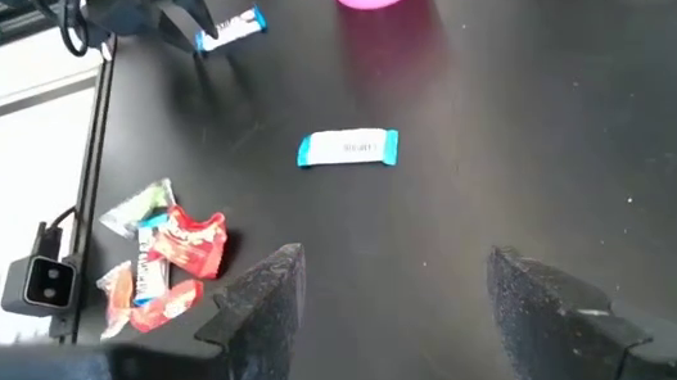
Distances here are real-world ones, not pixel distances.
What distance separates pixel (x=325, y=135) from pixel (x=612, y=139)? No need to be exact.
Looks like 249 millimetres.
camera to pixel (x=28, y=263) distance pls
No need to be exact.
Roughly 369 millimetres from the viewpoint.
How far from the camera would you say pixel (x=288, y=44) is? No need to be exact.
The depth is 487 millimetres.
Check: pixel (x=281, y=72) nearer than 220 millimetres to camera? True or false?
False.
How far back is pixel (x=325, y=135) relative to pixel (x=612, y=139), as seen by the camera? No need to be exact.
71 millimetres more distance.
